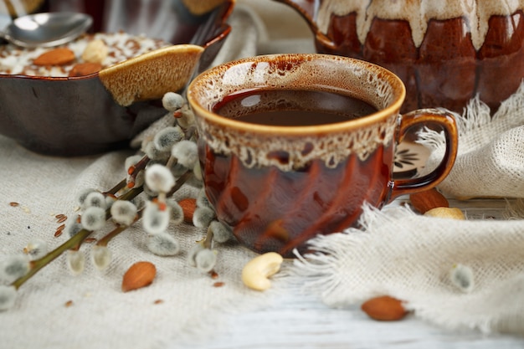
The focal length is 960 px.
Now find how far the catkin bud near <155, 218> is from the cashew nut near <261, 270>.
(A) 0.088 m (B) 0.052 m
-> (B) 0.052 m
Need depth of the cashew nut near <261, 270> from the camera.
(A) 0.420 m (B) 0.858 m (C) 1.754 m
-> (A) 0.420 m
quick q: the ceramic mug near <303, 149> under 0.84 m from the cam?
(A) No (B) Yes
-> (B) Yes
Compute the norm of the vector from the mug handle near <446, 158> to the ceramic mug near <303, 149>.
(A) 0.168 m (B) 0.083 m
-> (B) 0.083 m
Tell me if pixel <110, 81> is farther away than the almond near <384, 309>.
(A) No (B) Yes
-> (B) Yes
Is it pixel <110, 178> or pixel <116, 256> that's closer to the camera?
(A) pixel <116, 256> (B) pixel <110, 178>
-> (A) pixel <116, 256>
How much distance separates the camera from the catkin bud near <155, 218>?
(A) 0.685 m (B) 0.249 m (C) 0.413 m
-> (C) 0.413 m
